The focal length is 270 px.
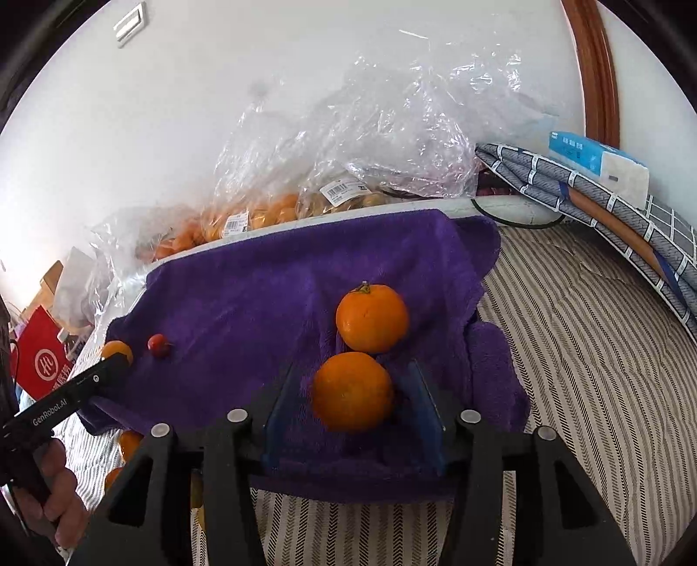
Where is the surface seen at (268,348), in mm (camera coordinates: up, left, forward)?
(-38, 61, 184)

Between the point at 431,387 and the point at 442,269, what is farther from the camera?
the point at 442,269

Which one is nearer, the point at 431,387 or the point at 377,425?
the point at 431,387

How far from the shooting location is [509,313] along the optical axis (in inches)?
6.57

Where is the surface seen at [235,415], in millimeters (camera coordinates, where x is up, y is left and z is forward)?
(-38, 38, 74)

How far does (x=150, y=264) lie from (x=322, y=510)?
0.392 metres

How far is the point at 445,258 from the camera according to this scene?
0.178 metres

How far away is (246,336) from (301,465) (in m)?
0.130

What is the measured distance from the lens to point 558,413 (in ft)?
0.346

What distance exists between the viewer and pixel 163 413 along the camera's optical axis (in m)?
0.158

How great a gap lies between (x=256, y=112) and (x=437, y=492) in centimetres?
46.3

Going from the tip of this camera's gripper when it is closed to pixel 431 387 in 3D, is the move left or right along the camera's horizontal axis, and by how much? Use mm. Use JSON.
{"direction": "right", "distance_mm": 27}

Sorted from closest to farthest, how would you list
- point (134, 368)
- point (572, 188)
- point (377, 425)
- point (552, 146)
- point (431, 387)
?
point (431, 387)
point (377, 425)
point (572, 188)
point (134, 368)
point (552, 146)

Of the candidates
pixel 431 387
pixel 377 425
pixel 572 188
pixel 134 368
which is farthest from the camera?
pixel 134 368

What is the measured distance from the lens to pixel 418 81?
0.661 feet

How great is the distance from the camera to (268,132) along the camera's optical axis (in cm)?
32.6

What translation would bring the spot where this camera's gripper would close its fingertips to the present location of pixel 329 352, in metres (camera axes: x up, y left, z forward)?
(0.002, 0.016, 0.037)

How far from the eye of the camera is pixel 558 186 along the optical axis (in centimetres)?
17.7

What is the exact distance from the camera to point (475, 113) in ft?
0.590

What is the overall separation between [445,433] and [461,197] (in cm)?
22.6

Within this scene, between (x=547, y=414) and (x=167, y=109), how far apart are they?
61.2cm

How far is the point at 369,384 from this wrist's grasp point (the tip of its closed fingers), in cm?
1.5

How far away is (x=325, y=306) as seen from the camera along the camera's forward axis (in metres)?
0.195

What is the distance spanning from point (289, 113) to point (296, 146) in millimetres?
56

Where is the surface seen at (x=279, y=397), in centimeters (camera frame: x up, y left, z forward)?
(-3.5, 2.6, 8.7)

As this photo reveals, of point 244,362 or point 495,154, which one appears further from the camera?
point 495,154

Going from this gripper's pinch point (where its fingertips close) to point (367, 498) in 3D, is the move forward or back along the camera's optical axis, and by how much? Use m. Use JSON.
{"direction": "back", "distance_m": 0.039}
